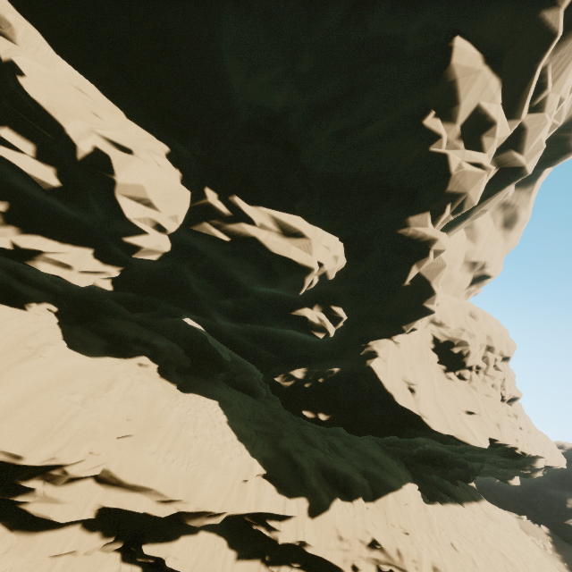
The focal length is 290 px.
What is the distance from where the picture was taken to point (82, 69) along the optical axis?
10.4m

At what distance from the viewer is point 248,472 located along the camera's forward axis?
12516mm

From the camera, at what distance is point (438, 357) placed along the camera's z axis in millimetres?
19047

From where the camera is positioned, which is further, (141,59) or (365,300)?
(365,300)

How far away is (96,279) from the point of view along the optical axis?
11.6 m

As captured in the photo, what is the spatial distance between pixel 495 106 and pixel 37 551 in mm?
24957

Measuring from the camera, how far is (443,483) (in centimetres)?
3075

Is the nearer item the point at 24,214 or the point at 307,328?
the point at 24,214

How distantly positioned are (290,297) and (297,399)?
5629 millimetres

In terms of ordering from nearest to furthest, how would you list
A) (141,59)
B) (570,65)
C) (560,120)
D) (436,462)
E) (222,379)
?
(141,59) < (570,65) < (560,120) < (436,462) < (222,379)

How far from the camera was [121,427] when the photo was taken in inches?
404

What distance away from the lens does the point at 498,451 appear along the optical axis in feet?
64.3

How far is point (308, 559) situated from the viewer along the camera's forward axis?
496 inches

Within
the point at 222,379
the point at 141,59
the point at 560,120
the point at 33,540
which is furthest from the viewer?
the point at 222,379

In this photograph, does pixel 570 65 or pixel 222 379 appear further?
pixel 222 379

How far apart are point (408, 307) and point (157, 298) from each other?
14.4 meters

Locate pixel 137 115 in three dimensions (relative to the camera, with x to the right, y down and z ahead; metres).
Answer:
(-5.96, -6.81, 11.45)

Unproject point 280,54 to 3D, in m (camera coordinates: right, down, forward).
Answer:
(-0.26, -10.46, 12.90)

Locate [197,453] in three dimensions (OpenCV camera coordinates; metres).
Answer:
(-3.69, 7.03, 12.00)

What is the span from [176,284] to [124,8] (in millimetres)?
11411

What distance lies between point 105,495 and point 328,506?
955cm

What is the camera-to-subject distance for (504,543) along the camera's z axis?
62.4ft

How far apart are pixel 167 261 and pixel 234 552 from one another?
1248cm
